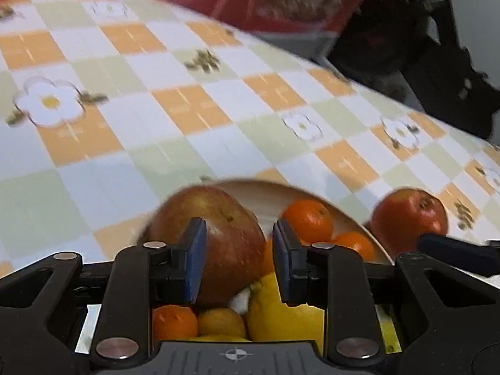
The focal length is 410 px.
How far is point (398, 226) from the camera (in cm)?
29.2
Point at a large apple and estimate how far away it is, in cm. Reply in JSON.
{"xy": [234, 249], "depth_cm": 19.7}
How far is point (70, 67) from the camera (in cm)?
33.3
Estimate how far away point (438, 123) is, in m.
0.55
